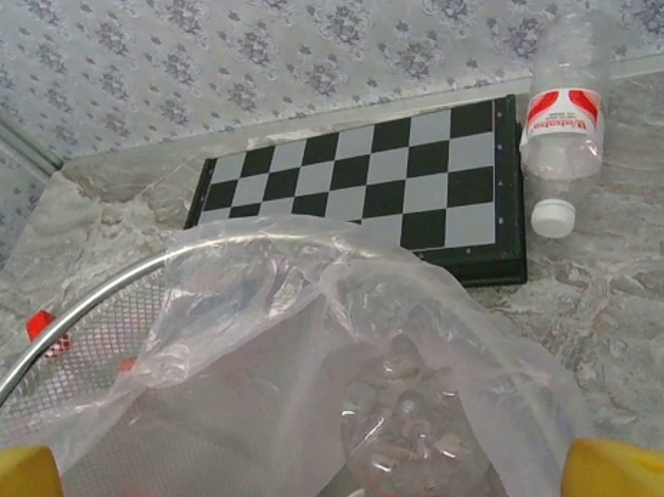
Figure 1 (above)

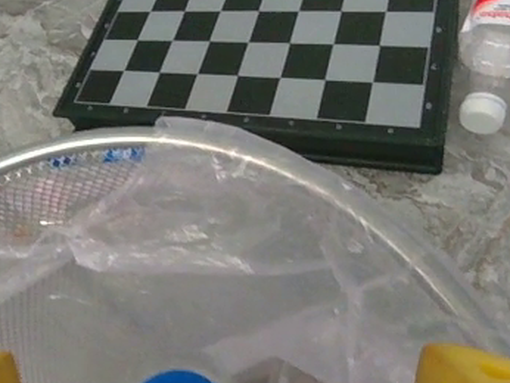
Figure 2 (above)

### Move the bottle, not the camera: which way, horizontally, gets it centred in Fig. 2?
left

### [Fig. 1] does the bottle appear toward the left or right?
right

